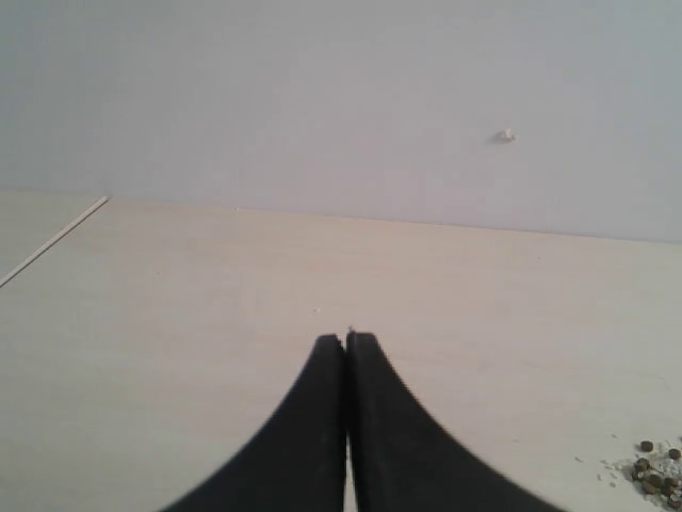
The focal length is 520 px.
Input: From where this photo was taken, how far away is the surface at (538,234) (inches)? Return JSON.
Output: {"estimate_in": 27.1}
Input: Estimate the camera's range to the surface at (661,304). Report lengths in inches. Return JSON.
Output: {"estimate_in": 21.7}
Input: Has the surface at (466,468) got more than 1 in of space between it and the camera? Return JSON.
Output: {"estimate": true}
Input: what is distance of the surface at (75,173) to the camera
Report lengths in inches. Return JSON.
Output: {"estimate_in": 27.8}
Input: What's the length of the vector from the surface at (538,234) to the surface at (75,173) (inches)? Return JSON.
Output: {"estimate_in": 24.4}
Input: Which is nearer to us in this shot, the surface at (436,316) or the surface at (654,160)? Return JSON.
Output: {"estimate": "surface at (436,316)"}
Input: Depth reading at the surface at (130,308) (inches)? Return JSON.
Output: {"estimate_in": 19.8}
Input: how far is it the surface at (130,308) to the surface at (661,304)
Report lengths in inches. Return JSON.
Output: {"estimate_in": 21.1}
